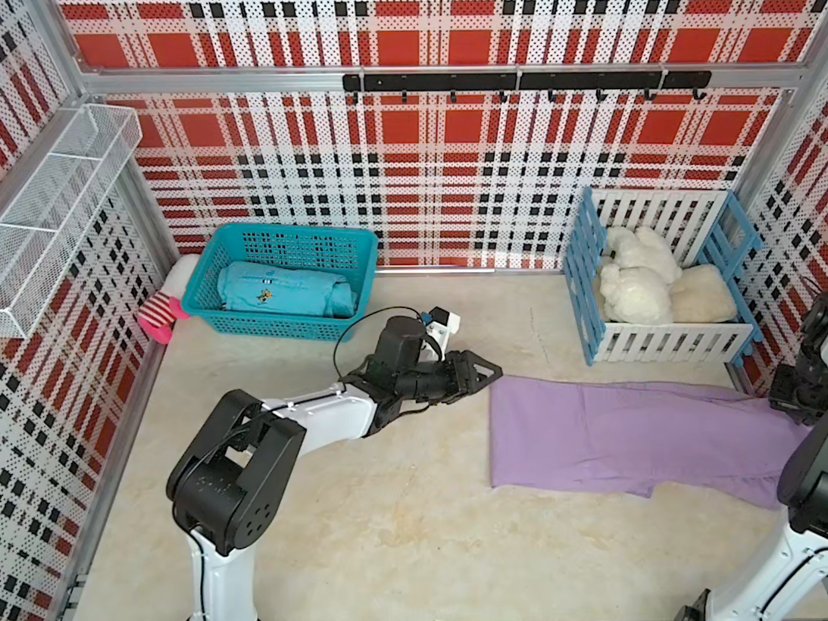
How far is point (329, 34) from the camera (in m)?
0.876
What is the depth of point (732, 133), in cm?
101.8
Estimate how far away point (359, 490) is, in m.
0.923
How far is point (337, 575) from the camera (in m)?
0.842
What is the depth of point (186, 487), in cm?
52.0
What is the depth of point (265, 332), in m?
1.103
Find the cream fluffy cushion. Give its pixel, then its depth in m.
(701, 294), 1.076 m
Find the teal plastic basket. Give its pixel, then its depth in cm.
(295, 282), 109.7 cm
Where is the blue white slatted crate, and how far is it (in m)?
(713, 228), 1.152 m
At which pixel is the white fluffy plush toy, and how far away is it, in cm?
(641, 269), 101.8 cm
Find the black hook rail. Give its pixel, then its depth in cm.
(651, 81), 90.4 cm
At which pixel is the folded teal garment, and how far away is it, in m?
(296, 288), 1.094 m
